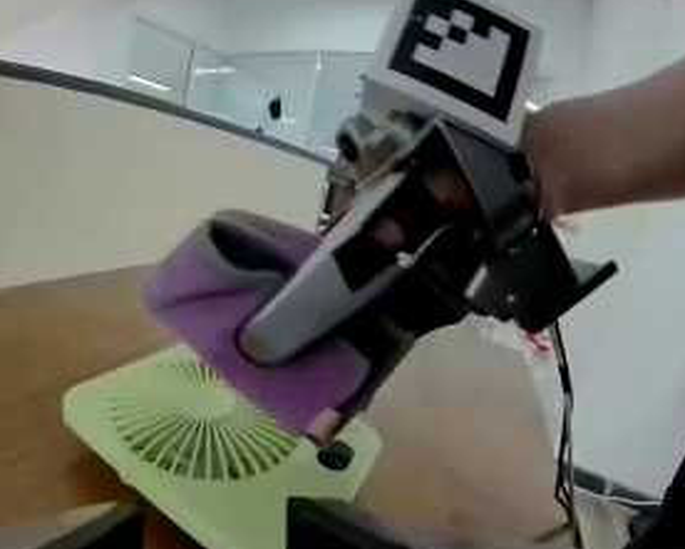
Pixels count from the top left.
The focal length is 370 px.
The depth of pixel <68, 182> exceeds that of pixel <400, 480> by 6.2 inches.
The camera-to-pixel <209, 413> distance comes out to 7.7 inches.
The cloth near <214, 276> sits 5.8 inches from the camera.
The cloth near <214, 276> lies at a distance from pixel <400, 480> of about 7.7 inches.
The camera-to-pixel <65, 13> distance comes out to 99.5 inches.
